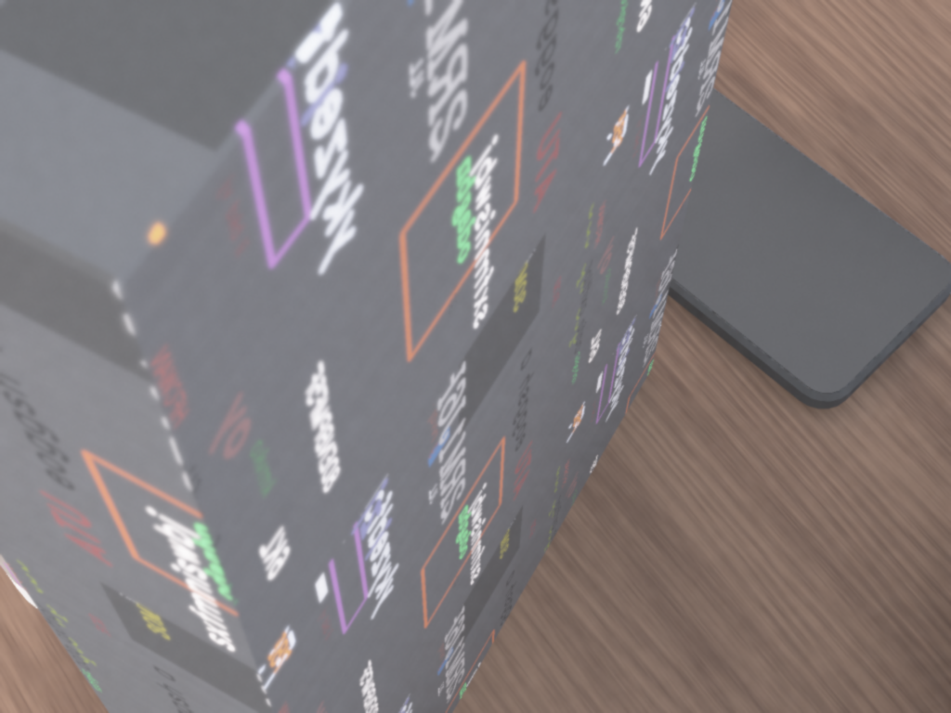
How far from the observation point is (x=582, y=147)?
269 mm

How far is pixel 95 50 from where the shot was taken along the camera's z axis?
0.150 metres

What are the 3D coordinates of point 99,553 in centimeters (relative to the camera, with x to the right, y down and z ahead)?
(-5.5, 2.9, 22.3)

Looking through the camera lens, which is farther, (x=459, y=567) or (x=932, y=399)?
(x=932, y=399)

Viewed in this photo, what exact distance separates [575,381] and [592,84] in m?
0.120

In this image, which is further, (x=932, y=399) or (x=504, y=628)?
(x=932, y=399)

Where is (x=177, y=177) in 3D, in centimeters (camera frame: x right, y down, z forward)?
(-2.8, -1.7, 14.3)

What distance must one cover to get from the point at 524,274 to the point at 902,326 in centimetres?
23.8

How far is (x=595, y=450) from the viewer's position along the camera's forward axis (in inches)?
17.50

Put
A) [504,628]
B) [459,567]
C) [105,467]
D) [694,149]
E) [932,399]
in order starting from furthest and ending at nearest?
[932,399]
[504,628]
[694,149]
[459,567]
[105,467]

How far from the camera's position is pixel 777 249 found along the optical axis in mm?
488

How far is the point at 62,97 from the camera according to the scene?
0.483 feet

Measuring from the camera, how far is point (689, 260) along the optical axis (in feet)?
1.594

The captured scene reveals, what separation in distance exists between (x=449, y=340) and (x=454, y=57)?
0.218 ft

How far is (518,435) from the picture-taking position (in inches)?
13.06

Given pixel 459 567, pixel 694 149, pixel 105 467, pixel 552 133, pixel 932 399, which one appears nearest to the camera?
pixel 105 467

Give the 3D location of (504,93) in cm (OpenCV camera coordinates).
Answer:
(0.4, -3.7, 21.4)

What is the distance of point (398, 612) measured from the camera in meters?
0.301

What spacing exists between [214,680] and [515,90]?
11.0cm

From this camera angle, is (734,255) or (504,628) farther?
(734,255)

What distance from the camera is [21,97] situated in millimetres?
147

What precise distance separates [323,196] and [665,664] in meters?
0.286

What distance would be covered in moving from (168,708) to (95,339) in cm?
16.5
